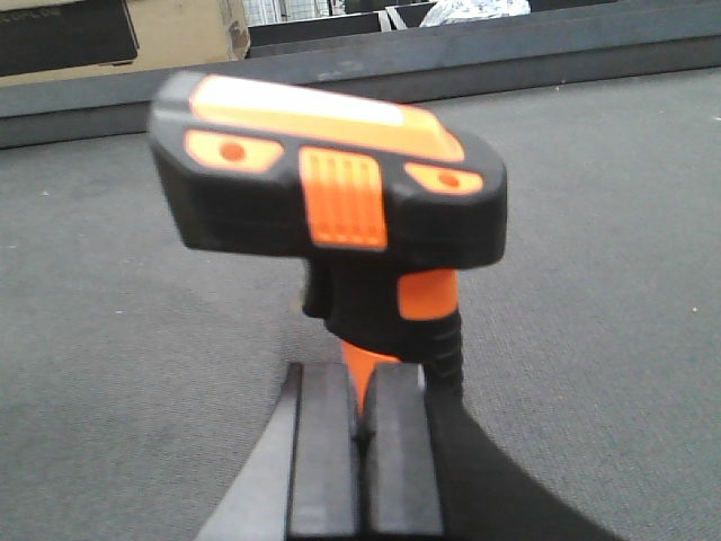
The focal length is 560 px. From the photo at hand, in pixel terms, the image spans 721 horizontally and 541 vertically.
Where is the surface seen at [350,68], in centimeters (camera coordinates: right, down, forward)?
(-1.1, -23.5, 70.5)

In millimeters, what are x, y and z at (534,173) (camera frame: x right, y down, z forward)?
(169, -79, 542)

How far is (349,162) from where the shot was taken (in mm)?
154

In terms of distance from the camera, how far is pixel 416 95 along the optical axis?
741 millimetres

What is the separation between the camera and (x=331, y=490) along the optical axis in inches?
3.20

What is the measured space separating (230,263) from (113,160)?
1.024 feet

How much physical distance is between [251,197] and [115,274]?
12.80 inches

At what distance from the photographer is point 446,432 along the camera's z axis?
92 mm

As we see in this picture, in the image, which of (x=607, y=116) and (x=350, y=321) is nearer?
(x=350, y=321)

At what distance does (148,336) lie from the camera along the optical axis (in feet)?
1.191

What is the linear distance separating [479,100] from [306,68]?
9.19 inches

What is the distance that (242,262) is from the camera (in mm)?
437

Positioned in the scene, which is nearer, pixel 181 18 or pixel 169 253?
pixel 169 253

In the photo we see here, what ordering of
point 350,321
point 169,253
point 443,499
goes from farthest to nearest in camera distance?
point 169,253 > point 350,321 > point 443,499

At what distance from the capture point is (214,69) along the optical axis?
28.46 inches

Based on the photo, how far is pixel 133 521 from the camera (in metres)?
0.248

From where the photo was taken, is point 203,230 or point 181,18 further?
point 181,18

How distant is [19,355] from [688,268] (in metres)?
0.445

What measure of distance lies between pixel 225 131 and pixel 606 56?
713 millimetres

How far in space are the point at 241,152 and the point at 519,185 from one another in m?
0.409

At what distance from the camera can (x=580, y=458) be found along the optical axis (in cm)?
26.2

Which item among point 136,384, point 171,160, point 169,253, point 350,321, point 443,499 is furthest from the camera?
point 169,253

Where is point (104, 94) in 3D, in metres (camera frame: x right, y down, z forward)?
(-0.313, -0.197, 0.688)
